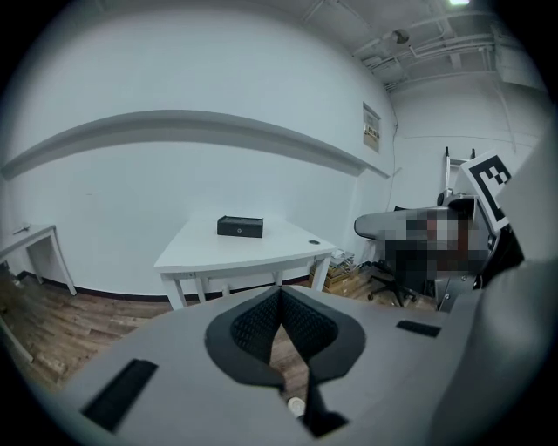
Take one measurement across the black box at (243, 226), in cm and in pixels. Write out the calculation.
True size ~ 25.2 cm
Opposite edges: (217, 225), (263, 228)
Size in the image = sqrt((263 - 217)**2 + (228 - 225)**2) = 46 px
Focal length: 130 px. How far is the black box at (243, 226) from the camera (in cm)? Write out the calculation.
Distance = focal length * true size / size in the image = 130 * 25.2 / 46 = 71.2 cm
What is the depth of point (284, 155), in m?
1.077
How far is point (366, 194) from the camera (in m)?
1.599
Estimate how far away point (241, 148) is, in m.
0.921
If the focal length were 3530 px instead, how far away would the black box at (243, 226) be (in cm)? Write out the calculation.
Distance = focal length * true size / size in the image = 3530 * 25.2 / 46 = 1933.8 cm
